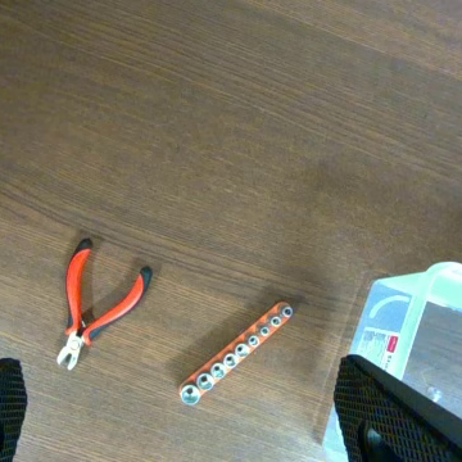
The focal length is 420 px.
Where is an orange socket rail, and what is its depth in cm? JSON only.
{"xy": [235, 353], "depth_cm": 36.1}
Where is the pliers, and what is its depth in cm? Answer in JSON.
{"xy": [81, 334], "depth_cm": 35.7}
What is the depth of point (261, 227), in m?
0.383
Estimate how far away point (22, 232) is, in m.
0.373
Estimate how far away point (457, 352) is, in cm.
37.5
